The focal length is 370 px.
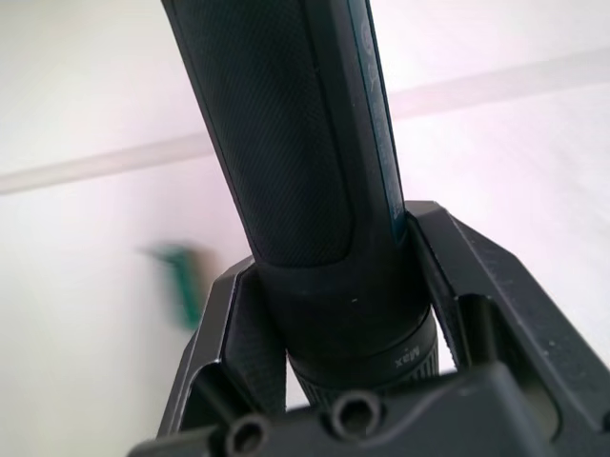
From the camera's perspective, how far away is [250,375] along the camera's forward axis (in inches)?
2.56

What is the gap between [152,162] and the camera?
17.8 centimetres

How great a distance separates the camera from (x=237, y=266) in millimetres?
84

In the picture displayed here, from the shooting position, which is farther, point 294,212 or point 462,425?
point 294,212

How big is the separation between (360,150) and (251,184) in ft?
0.065

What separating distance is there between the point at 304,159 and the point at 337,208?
0.010 m

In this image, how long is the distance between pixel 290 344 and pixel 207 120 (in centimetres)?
4.9

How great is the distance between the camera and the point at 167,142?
0.586ft

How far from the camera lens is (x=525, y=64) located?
16.7 cm

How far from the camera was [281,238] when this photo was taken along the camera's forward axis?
0.068 metres

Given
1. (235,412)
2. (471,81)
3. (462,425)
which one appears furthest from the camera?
(471,81)

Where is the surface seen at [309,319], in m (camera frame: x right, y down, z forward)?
(0.001, 0.019, 0.074)

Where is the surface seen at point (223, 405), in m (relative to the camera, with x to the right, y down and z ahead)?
(-0.014, 0.030, 0.062)

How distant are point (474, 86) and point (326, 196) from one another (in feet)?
0.459

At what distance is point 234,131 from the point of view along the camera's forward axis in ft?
0.204

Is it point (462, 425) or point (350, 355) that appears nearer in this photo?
point (462, 425)

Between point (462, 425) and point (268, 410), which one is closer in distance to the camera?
point (462, 425)

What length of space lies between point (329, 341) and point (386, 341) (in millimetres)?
12

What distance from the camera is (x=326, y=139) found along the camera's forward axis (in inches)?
2.36

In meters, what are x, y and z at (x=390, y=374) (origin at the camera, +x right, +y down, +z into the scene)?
(0.018, 0.032, 0.078)

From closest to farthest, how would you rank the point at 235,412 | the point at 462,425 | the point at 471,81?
the point at 462,425
the point at 235,412
the point at 471,81

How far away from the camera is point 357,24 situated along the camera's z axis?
5.9 centimetres
